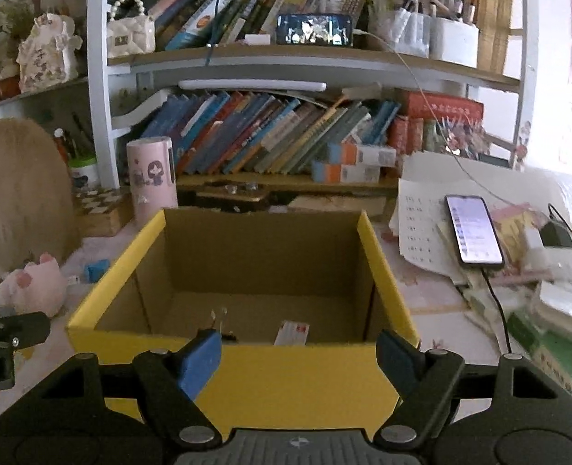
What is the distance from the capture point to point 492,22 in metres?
0.58

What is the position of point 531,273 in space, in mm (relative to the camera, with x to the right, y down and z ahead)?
(350, 52, 397)

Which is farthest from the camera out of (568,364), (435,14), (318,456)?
(435,14)

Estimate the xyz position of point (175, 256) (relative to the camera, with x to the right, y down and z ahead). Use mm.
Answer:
(-135, 28, 406)

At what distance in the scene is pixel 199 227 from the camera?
0.39m

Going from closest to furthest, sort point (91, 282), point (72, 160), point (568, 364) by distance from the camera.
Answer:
point (568, 364), point (91, 282), point (72, 160)

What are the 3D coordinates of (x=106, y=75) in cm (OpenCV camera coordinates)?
(-37.2, -33.0, 59.0)

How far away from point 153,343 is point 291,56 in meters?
0.67

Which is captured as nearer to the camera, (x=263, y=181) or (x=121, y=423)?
(x=121, y=423)

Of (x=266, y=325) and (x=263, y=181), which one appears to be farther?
(x=263, y=181)

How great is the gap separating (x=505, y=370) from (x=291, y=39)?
0.69 metres

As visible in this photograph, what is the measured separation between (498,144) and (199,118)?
27.82 inches

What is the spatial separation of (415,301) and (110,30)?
751 mm

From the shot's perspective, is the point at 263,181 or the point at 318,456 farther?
the point at 263,181

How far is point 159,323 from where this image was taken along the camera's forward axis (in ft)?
1.19

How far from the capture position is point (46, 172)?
0.45m

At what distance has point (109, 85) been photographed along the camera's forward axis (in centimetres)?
65.8

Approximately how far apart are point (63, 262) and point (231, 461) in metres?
0.57

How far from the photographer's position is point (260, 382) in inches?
8.05

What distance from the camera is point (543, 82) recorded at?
2.740 ft

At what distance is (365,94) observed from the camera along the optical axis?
74.7 cm

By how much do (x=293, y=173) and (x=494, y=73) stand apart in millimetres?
522

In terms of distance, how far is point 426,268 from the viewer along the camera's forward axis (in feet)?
1.52
